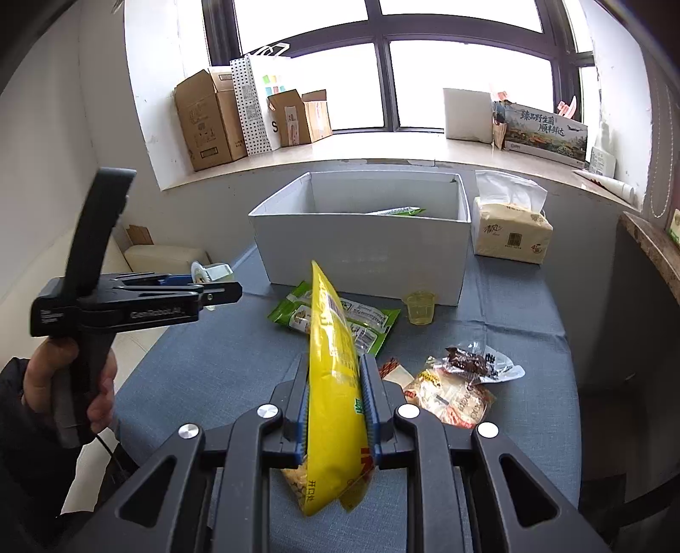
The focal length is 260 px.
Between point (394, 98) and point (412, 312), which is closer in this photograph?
point (412, 312)

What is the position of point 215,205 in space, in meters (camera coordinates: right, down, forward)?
(-0.368, -0.274, 0.713)

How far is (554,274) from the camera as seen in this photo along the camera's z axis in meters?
0.45

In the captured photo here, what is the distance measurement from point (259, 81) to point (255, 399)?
954 millimetres

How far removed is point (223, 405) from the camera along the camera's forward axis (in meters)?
0.25

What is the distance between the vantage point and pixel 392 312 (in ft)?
1.03

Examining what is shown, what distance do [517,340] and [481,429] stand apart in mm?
263

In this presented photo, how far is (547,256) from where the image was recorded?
0.44 metres

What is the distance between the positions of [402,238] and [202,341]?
299mm

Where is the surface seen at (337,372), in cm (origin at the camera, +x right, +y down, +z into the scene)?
(0.1, 2.8, 9.2)

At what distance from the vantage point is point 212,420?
0.24m

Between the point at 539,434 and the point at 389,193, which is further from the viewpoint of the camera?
the point at 389,193

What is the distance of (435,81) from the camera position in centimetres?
69.4

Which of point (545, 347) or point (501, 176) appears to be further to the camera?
point (501, 176)

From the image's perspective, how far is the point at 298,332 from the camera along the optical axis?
12.80 inches

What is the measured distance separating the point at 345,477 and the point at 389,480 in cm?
14.9

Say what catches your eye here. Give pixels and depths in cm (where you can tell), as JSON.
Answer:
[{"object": "small clear cup", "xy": [420, 308]}, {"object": "yellow snack bag", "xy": [334, 374], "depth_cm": 9.0}, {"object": "white box", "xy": [361, 251], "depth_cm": 31.2}]

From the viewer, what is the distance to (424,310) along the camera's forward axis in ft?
0.97
